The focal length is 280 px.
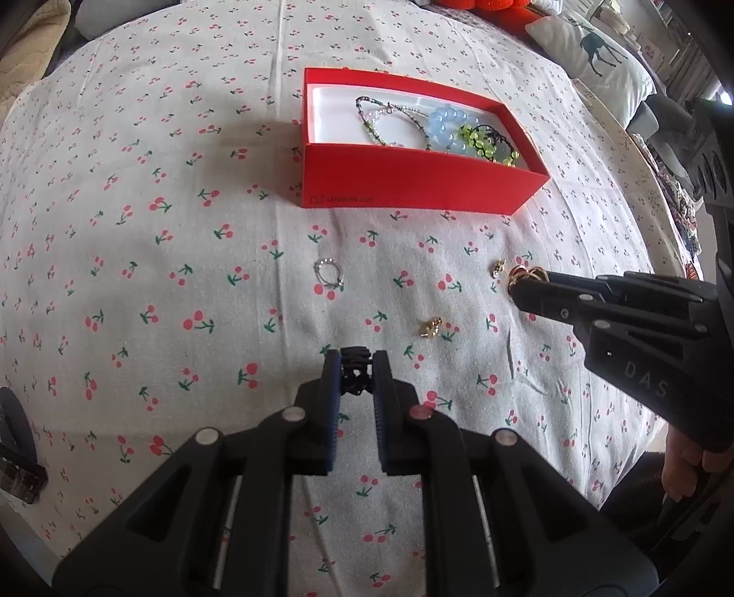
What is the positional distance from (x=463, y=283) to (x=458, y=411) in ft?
0.27

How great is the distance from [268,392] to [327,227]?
0.10 m

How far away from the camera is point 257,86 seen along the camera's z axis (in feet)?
0.66

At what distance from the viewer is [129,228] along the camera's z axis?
5.50 inches

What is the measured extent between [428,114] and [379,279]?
0.13m

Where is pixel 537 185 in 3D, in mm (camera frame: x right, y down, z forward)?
(139, -79, 172)

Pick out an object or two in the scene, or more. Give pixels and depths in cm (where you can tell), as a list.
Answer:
- red box (413, 184): 16.6 cm
- silver ring (329, 273)
- cherry-print cloth (138, 230): 14.1 cm
- small black clip (356, 374): 11.9 cm
- gold ring (528, 274)

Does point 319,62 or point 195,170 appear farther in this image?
point 319,62

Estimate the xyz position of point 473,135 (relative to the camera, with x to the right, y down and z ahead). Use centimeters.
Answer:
(8.9, -11.5, 17.5)

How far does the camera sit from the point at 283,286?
0.504 feet

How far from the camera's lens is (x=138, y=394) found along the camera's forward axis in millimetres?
115

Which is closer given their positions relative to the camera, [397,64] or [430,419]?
[430,419]

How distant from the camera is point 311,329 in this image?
0.15m

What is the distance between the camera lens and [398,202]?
18.5cm

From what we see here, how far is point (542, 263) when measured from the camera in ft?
0.64

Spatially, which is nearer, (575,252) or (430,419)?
(430,419)

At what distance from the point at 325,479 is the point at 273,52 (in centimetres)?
38.2

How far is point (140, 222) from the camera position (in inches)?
5.61
